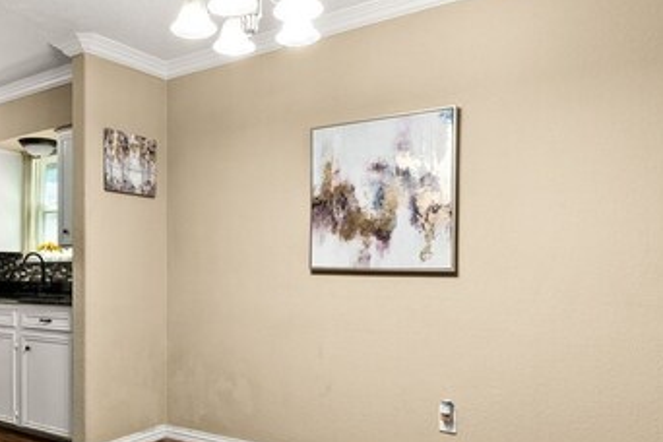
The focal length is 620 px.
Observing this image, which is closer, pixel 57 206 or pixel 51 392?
pixel 51 392

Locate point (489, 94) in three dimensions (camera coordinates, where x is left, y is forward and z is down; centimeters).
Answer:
(-68, 301, -56)

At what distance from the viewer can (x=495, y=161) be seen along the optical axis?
2.97 m

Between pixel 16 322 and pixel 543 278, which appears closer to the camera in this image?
pixel 543 278

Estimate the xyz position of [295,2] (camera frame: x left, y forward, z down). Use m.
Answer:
(0.12, 1.93, -0.65)

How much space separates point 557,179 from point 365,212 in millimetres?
873

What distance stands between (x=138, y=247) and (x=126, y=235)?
12 centimetres

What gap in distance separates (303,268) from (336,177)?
52 centimetres

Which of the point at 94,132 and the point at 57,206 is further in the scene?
the point at 57,206

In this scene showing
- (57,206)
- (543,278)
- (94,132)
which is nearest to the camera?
(543,278)

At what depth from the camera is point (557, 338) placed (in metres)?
2.79

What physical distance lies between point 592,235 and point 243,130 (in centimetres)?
190

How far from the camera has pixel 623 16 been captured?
279cm

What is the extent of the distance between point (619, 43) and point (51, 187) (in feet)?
13.2

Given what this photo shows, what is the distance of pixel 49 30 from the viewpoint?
10.9ft

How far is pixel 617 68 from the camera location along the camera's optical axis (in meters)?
2.78

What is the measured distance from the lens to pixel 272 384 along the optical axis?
11.4ft

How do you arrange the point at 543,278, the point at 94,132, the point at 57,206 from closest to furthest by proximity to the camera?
the point at 543,278
the point at 94,132
the point at 57,206

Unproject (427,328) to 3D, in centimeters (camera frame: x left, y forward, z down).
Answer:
(-44, 306, 52)

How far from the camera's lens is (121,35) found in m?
3.47

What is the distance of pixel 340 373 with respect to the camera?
3273 mm

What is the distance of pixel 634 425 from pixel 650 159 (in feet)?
3.41

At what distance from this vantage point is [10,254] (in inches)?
192
